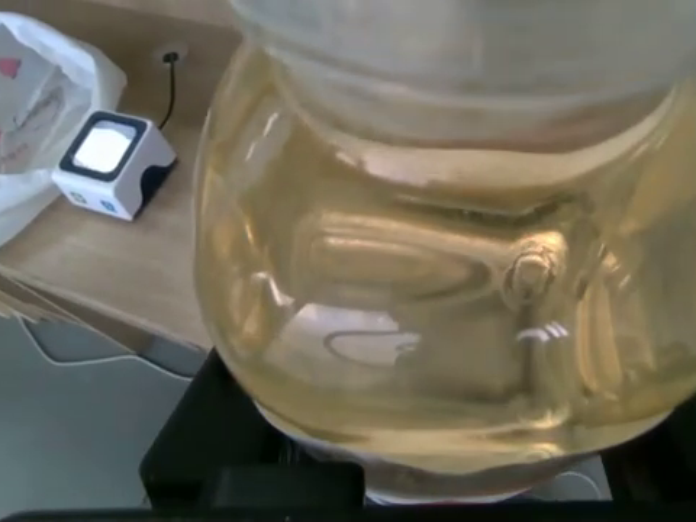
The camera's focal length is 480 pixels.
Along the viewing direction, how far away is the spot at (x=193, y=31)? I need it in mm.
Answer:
822
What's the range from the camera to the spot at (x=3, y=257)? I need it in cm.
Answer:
62
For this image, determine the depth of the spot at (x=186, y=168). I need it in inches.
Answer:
26
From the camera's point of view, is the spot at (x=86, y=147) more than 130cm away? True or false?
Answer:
false
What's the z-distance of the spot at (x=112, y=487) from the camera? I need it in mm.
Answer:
1168
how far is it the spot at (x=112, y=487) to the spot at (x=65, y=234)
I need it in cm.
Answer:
81
